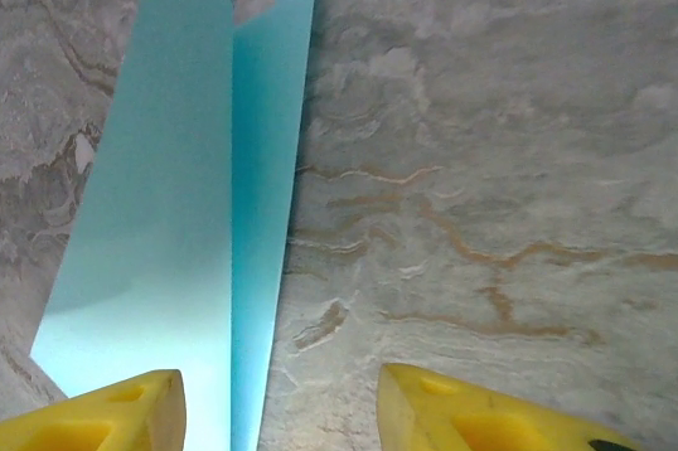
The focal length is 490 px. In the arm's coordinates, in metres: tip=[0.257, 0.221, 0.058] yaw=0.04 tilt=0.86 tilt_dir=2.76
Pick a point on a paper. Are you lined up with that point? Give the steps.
Paper: pixel (178, 242)
Spot straight below the gripper: (403, 330)
Offset right in the image ≈ -0.039 m
Offset up in the image ≈ 0.023 m
Image right, in the arm's axes = (cos(yaw), sin(yaw)) = (cos(0.04), sin(0.04)) = (0.999, 0.040)
Image up, in the arm's axes = (-sin(yaw), cos(yaw)) = (-0.040, 0.999)
Move = offset right × image right + offset up × image up = -0.039 × (0.999, 0.040) + 0.023 × (-0.040, 0.999) = (-0.040, 0.021) m
Target = tip + move = (0.257, 0.221) + (-0.040, 0.021) = (0.217, 0.242) m
Length of the move = √((-0.040)² + 0.021²) = 0.045 m
Lined up (within 0.02 m)? 0.045 ≥ 0.02, so no
